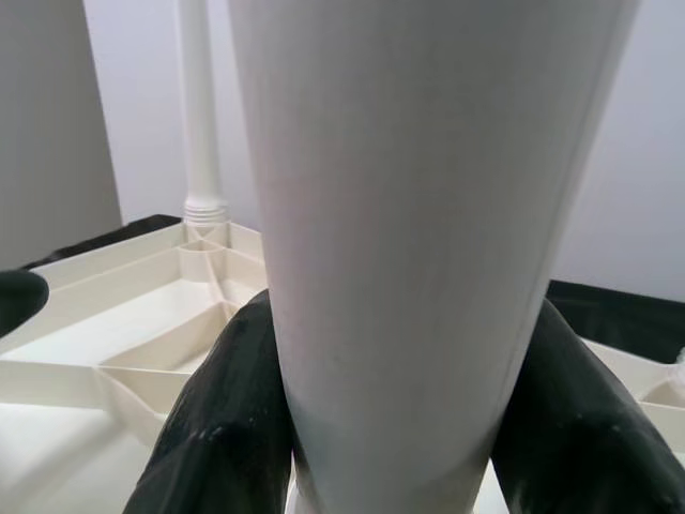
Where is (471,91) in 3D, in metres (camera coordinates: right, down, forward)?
(0.013, -0.016, 0.045)

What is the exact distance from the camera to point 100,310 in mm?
367

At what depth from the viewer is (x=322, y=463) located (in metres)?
0.064

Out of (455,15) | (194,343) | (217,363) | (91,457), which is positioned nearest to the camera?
(455,15)

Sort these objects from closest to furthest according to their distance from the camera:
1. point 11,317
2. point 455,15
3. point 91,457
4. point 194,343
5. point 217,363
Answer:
point 455,15 → point 217,363 → point 11,317 → point 91,457 → point 194,343

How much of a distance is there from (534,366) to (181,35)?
447mm

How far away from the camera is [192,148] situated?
0.450 meters

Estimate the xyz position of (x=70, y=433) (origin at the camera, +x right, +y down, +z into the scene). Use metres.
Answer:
(-0.155, 0.104, 0.242)

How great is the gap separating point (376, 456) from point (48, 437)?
25.8 centimetres

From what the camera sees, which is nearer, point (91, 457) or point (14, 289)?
point (14, 289)

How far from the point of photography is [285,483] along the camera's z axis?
0.064m

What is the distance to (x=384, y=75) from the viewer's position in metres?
0.044

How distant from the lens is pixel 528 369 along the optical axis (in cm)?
6.1

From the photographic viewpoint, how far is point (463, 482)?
0.065m

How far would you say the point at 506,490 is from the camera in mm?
64

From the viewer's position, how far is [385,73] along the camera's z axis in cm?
4.4

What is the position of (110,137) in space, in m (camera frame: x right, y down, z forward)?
(-0.367, -0.176, 0.676)

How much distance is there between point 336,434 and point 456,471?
0.019m

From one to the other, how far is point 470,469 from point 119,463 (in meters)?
0.228

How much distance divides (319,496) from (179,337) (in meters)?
0.268

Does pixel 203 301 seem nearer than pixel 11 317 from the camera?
No

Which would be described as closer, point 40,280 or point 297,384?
point 297,384
